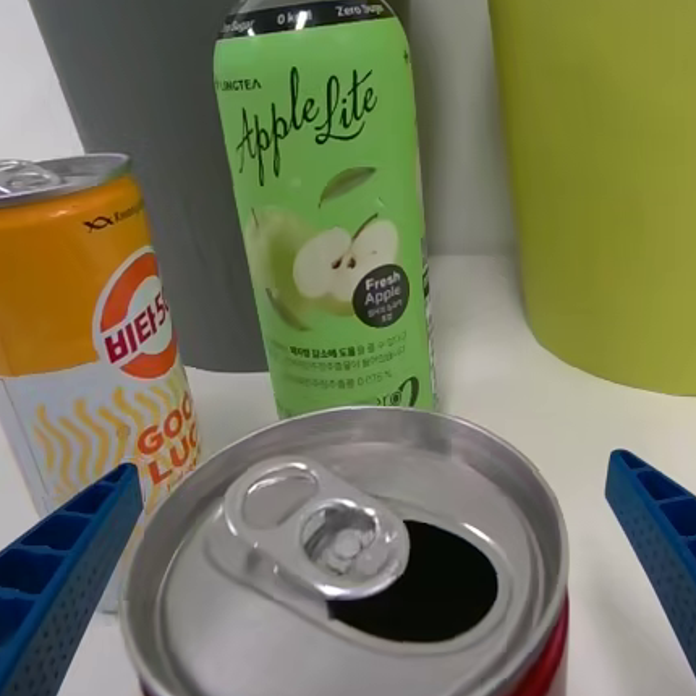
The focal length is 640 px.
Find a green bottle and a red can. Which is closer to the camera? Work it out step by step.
Green bottle: pixel (316, 101), depth ~ 17.9 cm
Red can: pixel (340, 607), depth ~ 6.9 cm
Comparison: 6.9 < 17.9
Closer to the camera: red can
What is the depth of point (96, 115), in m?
0.280
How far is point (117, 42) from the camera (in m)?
0.254
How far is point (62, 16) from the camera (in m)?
0.260
